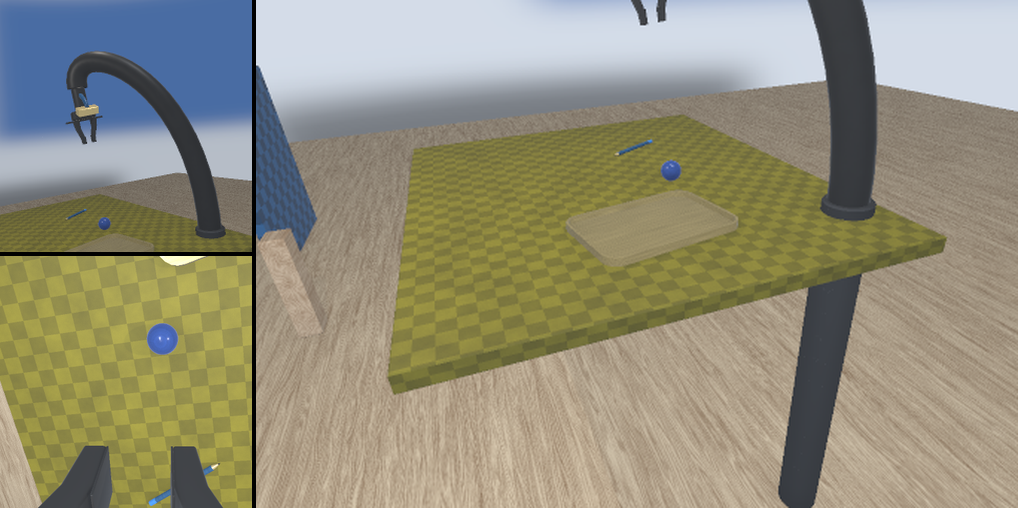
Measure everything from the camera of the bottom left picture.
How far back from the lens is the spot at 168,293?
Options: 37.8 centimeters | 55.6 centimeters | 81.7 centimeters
37.8 centimeters
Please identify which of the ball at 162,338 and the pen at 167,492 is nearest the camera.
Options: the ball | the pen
the ball
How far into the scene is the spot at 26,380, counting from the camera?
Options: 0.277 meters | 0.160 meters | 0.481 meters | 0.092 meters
0.481 meters
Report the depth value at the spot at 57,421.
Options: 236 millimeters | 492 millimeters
492 millimeters
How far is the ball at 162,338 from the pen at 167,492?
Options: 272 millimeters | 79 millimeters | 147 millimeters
272 millimeters
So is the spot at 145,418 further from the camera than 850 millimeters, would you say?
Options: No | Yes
No
